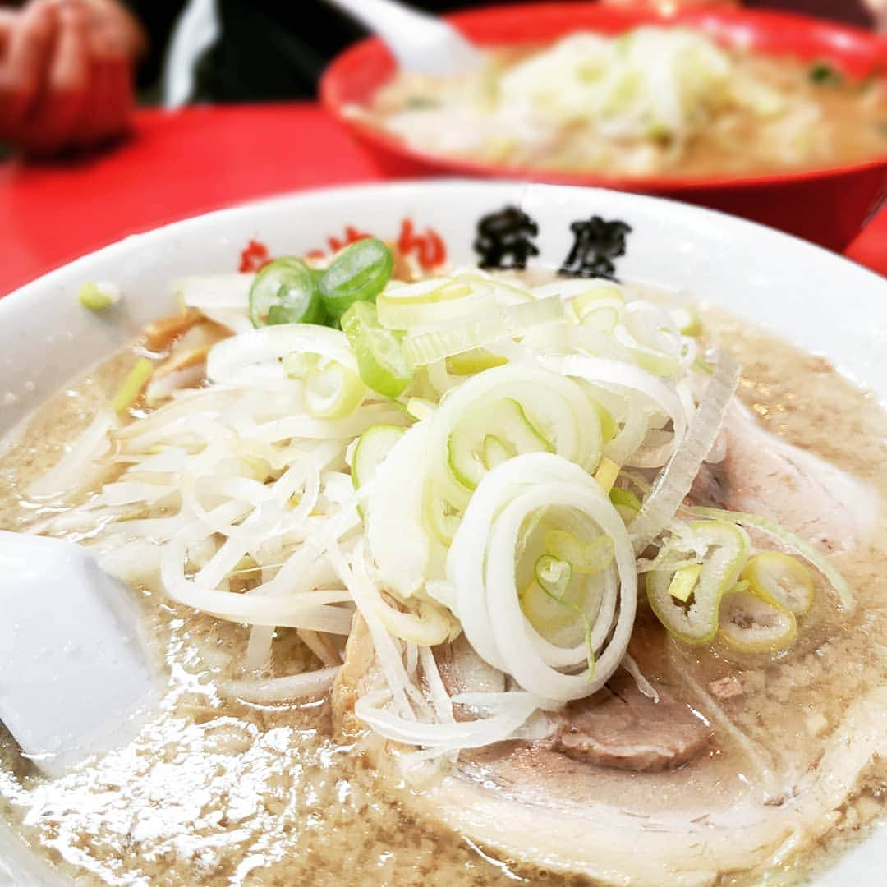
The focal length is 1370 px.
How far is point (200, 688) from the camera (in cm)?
24.0
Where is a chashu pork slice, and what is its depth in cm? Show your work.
Position in the image: (787, 485)
Endpoints: (705, 464), (874, 526)
Span in pixels = sqrt((874 - 705)^2 + (526 - 464)^2) = 180 px
True span ≈ 3.6 cm
Distance from the camera = focal length * true span / span in pixels = 1370 * 3.6 / 180 = 27.4 cm
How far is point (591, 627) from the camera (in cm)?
22.7
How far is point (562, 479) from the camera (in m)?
0.223
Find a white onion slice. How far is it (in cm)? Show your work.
Position in the image: (687, 456)
Endpoints: (636, 552), (734, 360)
Span in pixels = sqrt((734 - 636)^2 + (552 - 360)^2) = 216 px
True span ≈ 3.8 cm
Distance from the camera = focal length * true span / span in pixels = 1370 * 3.8 / 216 = 24.1 cm
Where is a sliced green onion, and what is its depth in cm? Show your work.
Position in the image: (788, 541)
Endpoints: (695, 506), (852, 592)
Span in pixels = sqrt((852 - 695)^2 + (592 - 506)^2) = 179 px
True span ≈ 3.3 cm
Distance from the camera = focal length * true span / span in pixels = 1370 * 3.3 / 179 = 25.3 cm
